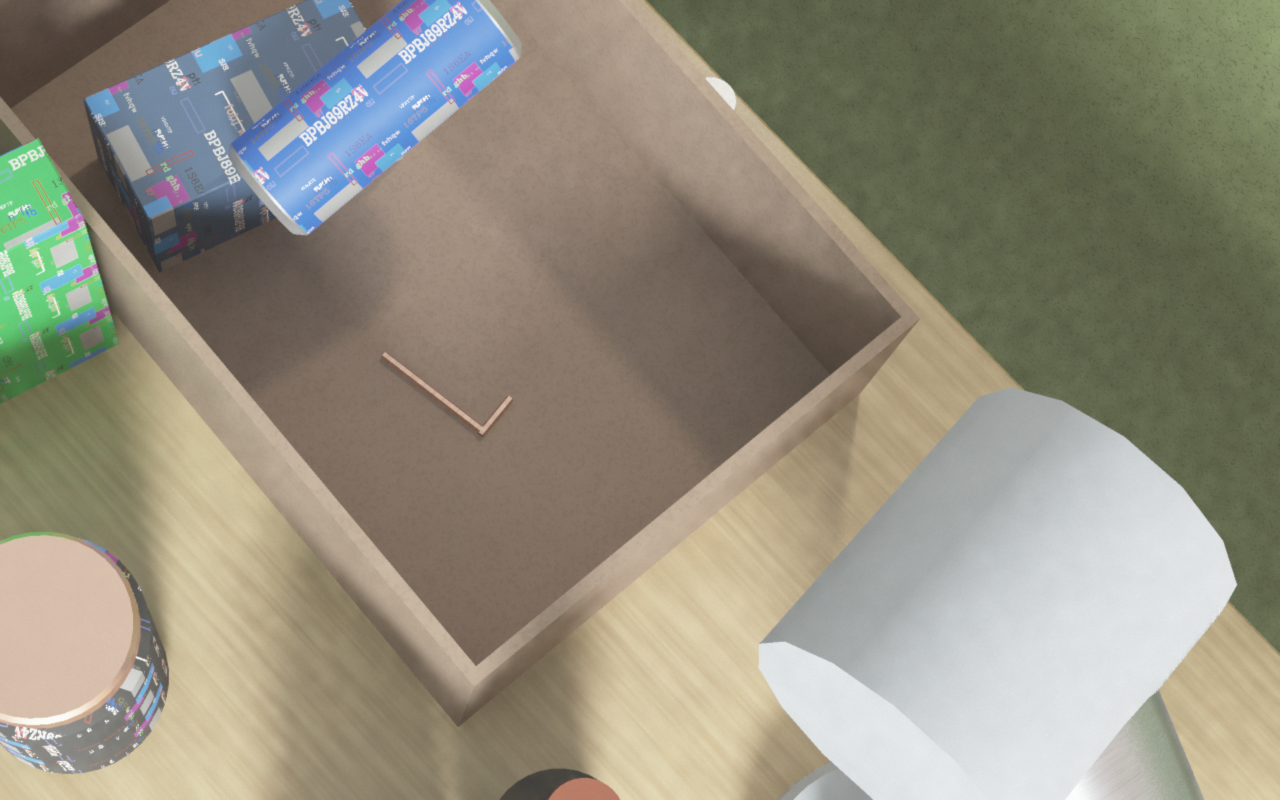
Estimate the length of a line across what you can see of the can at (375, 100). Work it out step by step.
True span: about 5.2 cm
Edges: (337, 54), (413, 145)
Apparent span = sqrt((413 - 337)^2 + (145 - 54)^2) = 119 px
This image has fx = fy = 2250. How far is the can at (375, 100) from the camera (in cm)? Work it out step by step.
Depth = focal length * true span / apparent span = 2250 * 5.2 / 119 = 98.3 cm
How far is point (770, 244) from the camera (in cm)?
107.6
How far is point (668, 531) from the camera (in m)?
0.989
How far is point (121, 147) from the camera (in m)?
1.029
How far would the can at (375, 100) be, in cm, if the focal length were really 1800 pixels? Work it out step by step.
Depth = focal length * true span / apparent span = 1800 * 5.2 / 119 = 78.7 cm
